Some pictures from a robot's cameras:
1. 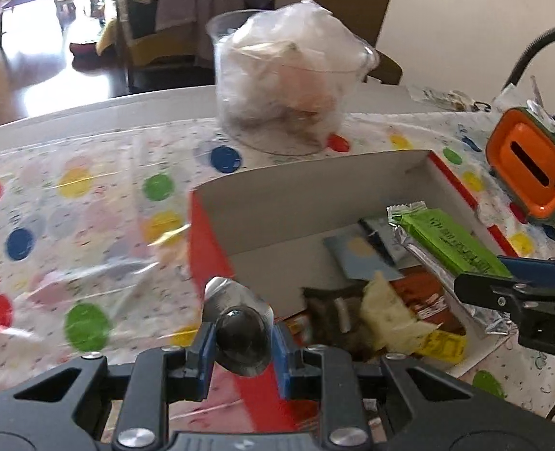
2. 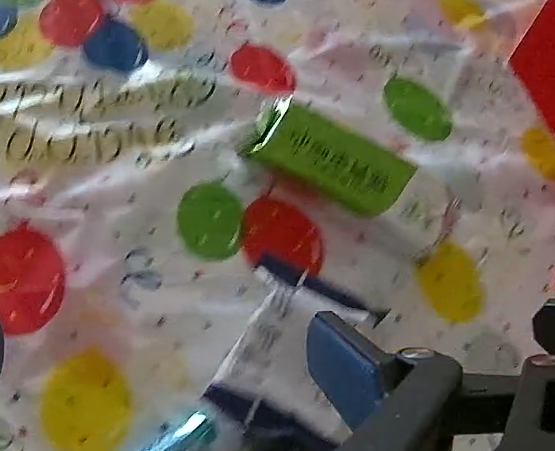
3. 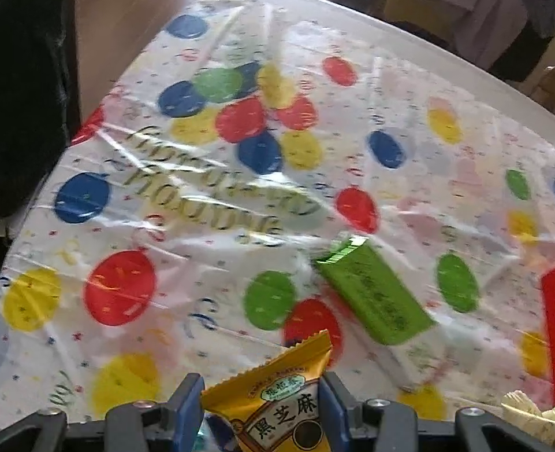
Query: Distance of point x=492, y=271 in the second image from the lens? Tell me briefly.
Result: The camera is 12.9in from point x=492, y=271 in the second image.
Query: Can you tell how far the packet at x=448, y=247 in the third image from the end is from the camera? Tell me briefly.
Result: Around 8.5in.
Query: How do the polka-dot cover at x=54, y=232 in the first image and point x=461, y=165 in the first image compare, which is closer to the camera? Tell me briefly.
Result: That's the polka-dot cover at x=54, y=232 in the first image.
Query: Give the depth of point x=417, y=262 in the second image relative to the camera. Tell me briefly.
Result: It's 12.4in away.
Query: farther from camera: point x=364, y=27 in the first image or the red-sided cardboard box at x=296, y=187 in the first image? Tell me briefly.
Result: Probably point x=364, y=27 in the first image.
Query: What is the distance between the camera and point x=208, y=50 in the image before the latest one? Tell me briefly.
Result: Somewhere near 13.9in.
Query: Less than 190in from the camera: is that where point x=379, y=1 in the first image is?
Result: yes
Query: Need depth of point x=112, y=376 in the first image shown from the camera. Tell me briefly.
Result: Around 3.4in.
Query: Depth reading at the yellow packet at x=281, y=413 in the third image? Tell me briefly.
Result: Estimated at 5.5in.
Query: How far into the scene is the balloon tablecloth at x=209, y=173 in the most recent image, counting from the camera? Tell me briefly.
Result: Roughly 12.7in from the viewpoint.
